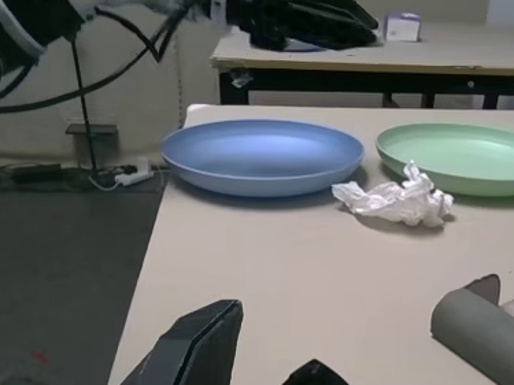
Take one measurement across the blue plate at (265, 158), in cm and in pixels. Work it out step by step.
True size ~ 17.9 cm
Endpoints: (165, 158), (362, 158)
Apparent size = 362 - 165 = 197 px
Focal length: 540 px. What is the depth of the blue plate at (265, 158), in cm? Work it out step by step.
Distance from the camera = focal length * true size / apparent size = 540 * 17.9 / 197 = 49.1 cm
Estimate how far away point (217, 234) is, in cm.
38.1
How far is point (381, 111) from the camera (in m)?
0.751
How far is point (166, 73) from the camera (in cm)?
237.9
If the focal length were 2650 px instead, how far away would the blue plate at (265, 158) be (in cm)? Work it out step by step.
Distance from the camera = focal length * true size / apparent size = 2650 * 17.9 / 197 = 240.8 cm
